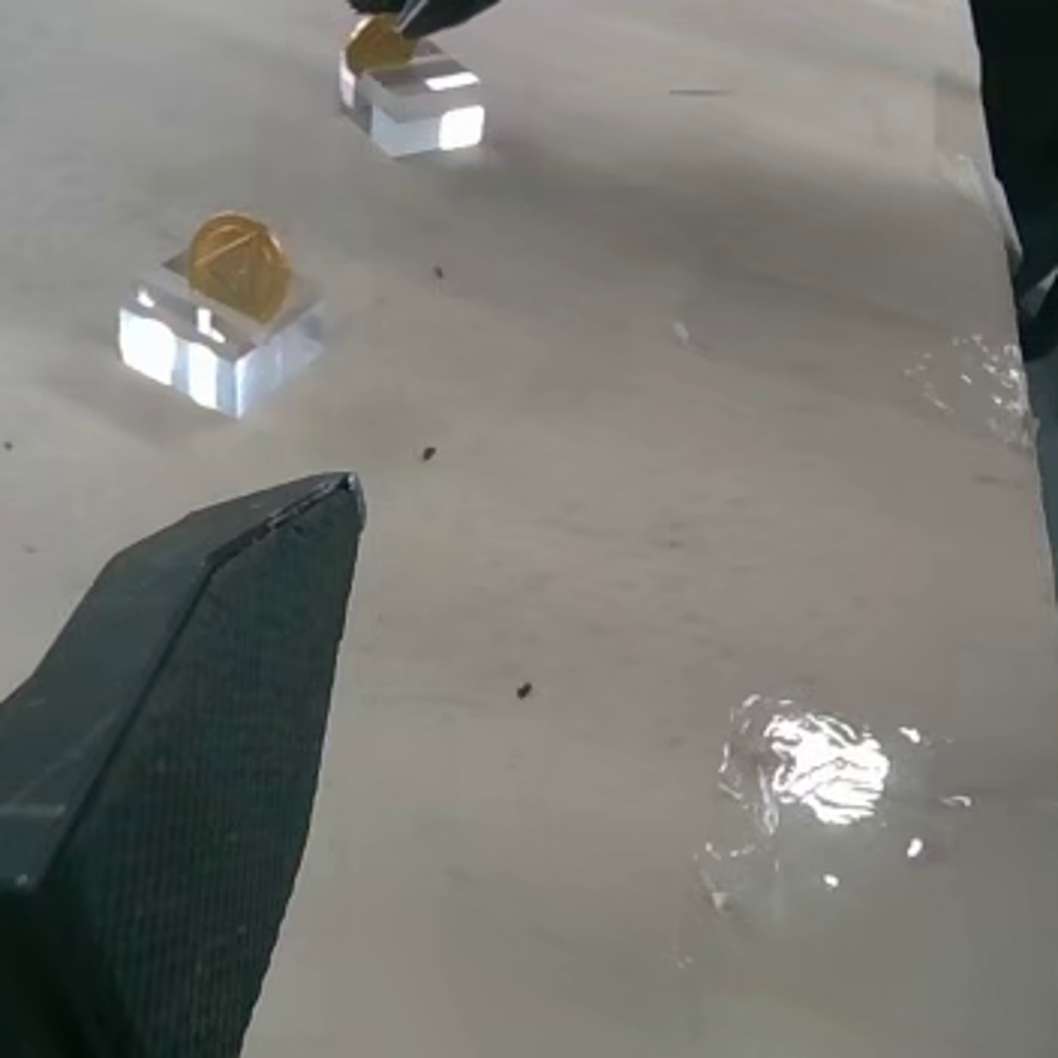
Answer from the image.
### Measured side to side, is the gold coin at column 238, row 269 larger than 3 centimetres? (yes/no)
No.

### From this vantage point, how far off is the gold coin at column 238, row 269? In cm, please. Round it. Spell it out.
Twenty-four centimetres.

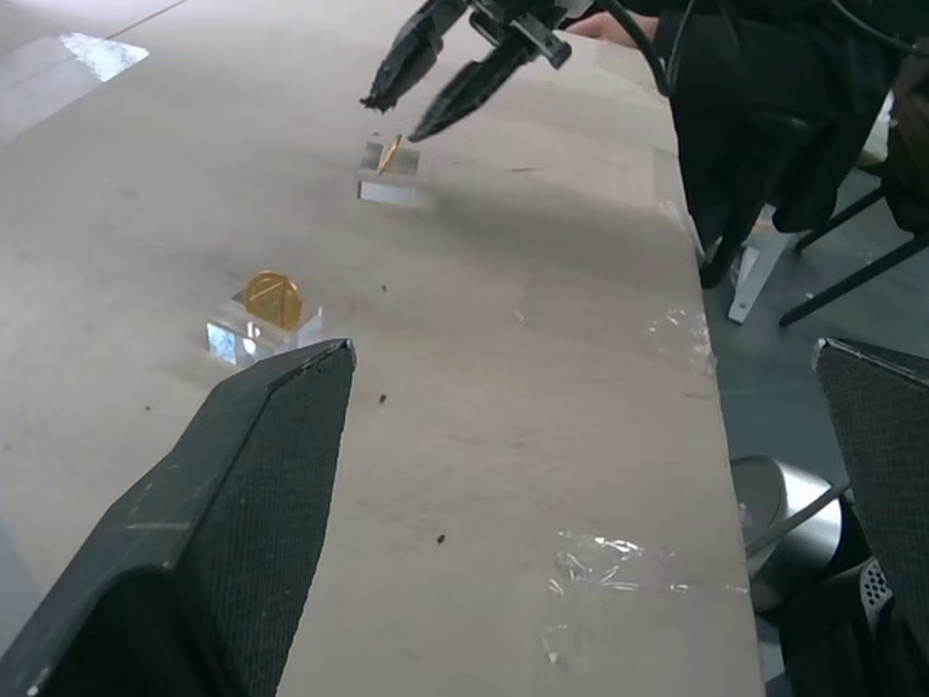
### From this vantage point, how far off is the gold coin at column 271, row 295? In cm, please. Round it. Spell it out.
Twenty-four centimetres.

